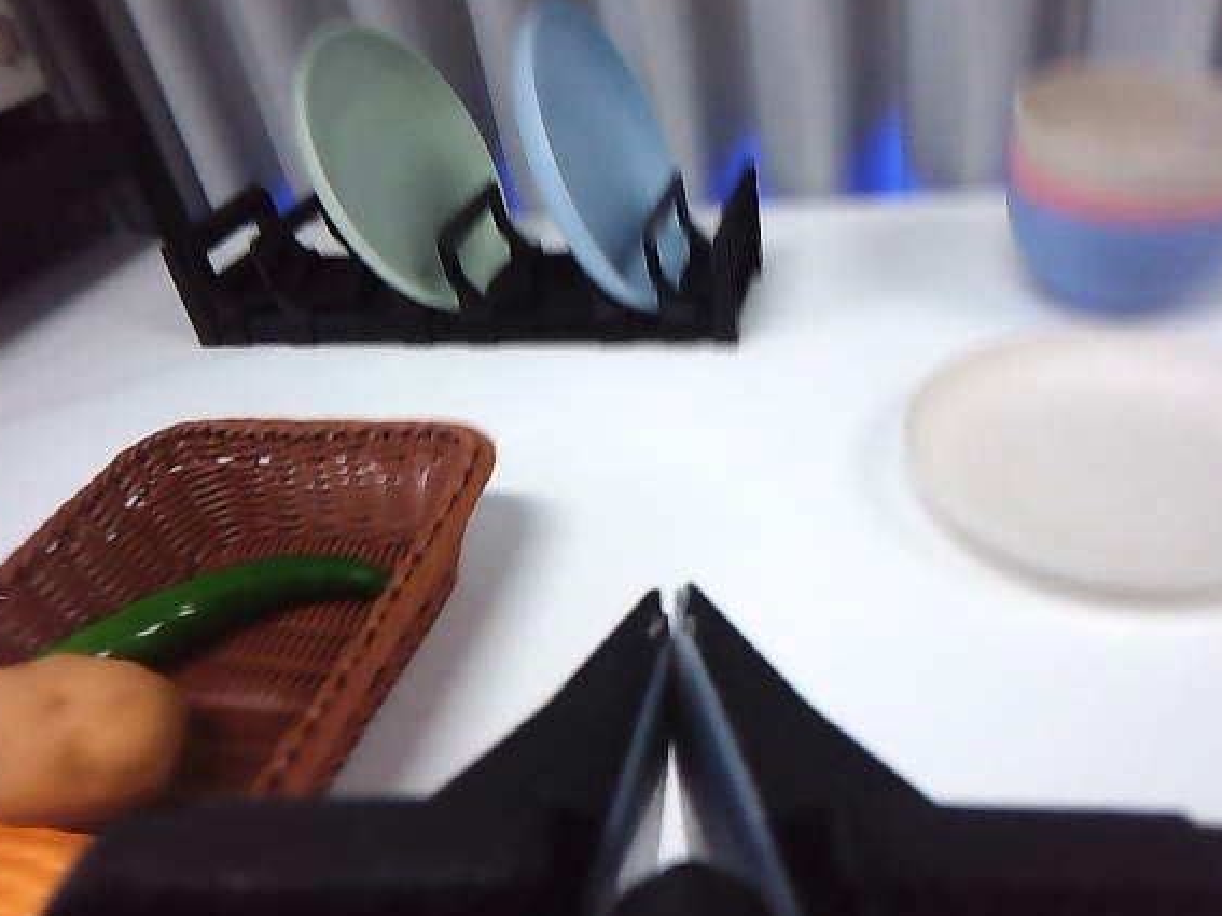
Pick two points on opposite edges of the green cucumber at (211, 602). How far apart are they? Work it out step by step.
True size ≈ 2.9 cm
Endpoints: (201, 574), (223, 637)
Apparent size = √((223 − 201)² + (637 − 574)²) = 67 px
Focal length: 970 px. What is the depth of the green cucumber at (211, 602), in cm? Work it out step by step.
Depth = focal length × true size / apparent size = 970 × 2.9 / 67 = 42.0 cm
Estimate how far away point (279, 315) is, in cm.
69.9
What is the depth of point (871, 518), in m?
0.482
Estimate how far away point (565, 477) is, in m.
0.538
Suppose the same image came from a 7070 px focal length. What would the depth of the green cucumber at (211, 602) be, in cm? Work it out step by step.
Depth = focal length × true size / apparent size = 7070 × 2.9 / 67 = 306.0 cm
